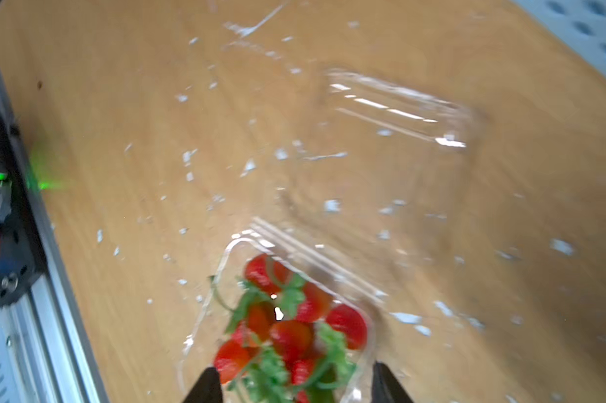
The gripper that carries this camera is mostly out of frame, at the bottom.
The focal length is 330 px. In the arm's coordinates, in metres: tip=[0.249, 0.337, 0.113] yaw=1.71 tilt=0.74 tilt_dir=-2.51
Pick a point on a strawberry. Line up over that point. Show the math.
Strawberry: at (345, 317)
Spot straight below the gripper: (354, 324)
Gap right in the image ≈ -0.006 m
Gap up in the image ≈ 0.004 m
Image right, in the arm's axes = (cos(yaw), sin(yaw)) = (cos(1.71), sin(1.71)) = (-0.139, 0.990)
Image up, in the arm's axes = (-sin(yaw), cos(yaw)) = (-0.990, -0.139)
Move = gap right × image right + gap up × image up = -0.006 × (-0.139, 0.990) + 0.004 × (-0.990, -0.139) = (-0.003, -0.006) m
New position = tip + move = (0.249, 0.337) + (-0.003, -0.006) = (0.246, 0.331) m
Length of the move = √((-0.003)² + (-0.006)²) = 0.007 m
Lined up already (within 0.02 m)? 0.007 < 0.02, so yes
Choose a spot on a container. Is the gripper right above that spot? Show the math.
Container: at (355, 219)
Spot straight below the gripper: (354, 324)
Gap right in the image ≈ 0.000 m
Gap up in the image ≈ 0.057 m
Image right, in the arm's axes = (cos(yaw), sin(yaw)) = (cos(1.71), sin(1.71)) = (-0.139, 0.990)
Image up, in the arm's axes = (-sin(yaw), cos(yaw)) = (-0.990, -0.139)
Move = gap right × image right + gap up × image up = 0.000 × (-0.139, 0.990) + 0.057 × (-0.990, -0.139) = (-0.056, -0.008) m
New position = tip + move = (0.249, 0.337) + (-0.056, -0.008) = (0.193, 0.329) m
Length of the move = √((-0.056)² + (-0.008)²) = 0.057 m
Lined up (within 0.02 m)? 0.057 ≥ 0.02, so no
